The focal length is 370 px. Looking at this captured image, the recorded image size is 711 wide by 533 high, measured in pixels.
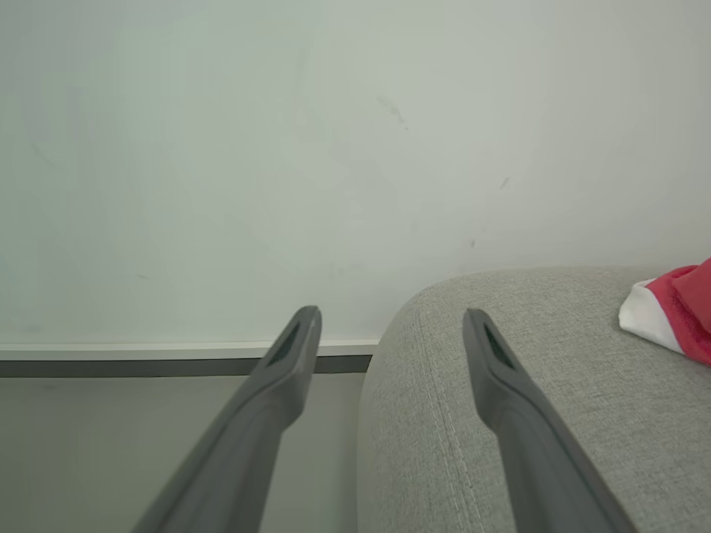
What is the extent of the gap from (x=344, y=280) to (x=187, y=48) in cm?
33.7

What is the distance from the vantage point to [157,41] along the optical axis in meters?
0.42

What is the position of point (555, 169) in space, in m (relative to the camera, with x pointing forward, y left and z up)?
(0.478, -0.275, 0.135)

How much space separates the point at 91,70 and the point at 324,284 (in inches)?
14.52

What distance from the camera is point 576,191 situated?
49.2 centimetres

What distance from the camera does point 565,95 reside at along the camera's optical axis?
1.426ft

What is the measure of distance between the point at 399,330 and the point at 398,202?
0.889 feet

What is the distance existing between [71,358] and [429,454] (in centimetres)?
67.3

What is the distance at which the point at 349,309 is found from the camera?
59.0 centimetres

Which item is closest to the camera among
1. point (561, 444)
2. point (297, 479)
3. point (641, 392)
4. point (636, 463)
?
point (561, 444)

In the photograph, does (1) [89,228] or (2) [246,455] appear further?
(1) [89,228]

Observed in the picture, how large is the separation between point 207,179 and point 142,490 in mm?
406

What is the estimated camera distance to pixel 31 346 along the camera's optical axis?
0.61 meters

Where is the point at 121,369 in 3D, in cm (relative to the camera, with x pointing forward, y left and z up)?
(62.9, 39.3, -17.3)

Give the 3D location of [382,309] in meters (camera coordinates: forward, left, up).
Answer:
(0.591, -0.043, -0.071)

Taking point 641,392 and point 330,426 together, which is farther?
point 330,426

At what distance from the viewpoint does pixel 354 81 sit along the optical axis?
435 mm

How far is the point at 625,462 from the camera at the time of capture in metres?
0.13

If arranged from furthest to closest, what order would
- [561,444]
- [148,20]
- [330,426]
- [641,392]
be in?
[330,426], [148,20], [641,392], [561,444]

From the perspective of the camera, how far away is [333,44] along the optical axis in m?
0.42

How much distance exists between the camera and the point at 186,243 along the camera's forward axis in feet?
1.75

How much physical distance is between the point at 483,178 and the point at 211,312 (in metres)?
0.46

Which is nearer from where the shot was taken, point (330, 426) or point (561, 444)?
point (561, 444)
